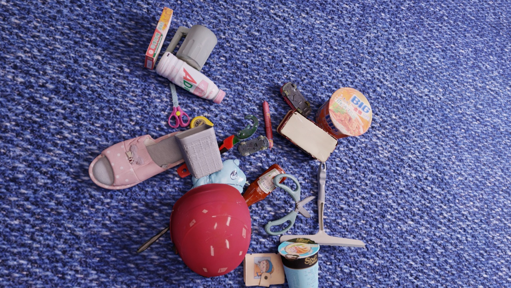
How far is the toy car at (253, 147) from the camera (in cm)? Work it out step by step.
Endpoints: (238, 150), (268, 140)
True span ≈ 9.1 cm
Apparent span = √((268 − 238)² + (150 − 140)²) = 32 px
Focal length ≈ 370 px
Distance from the camera = focal length × true span / apparent span = 370 × 9.1 / 32 = 105.2 cm
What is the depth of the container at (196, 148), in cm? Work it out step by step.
Endpoints: (192, 128), (208, 175)
True span ≈ 12.7 cm
Apparent span = √((208 − 192)² + (175 − 128)²) = 50 px
Distance from the camera = focal length × true span / apparent span = 370 × 12.7 / 50 = 94.0 cm
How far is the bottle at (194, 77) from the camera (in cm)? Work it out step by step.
Endpoints: (159, 60), (223, 98)
True span ≈ 20.5 cm
Apparent span = √((223 − 159)² + (98 − 60)²) = 74 px
Distance from the camera = focal length × true span / apparent span = 370 × 20.5 / 74 = 102.5 cm
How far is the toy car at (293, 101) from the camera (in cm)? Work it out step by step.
Endpoints: (284, 83), (307, 116)
True span ≈ 12.2 cm
Apparent span = √((307 − 284)² + (116 − 83)²) = 40 px
Distance from the camera = focal length × true span / apparent span = 370 × 12.2 / 40 = 112.8 cm
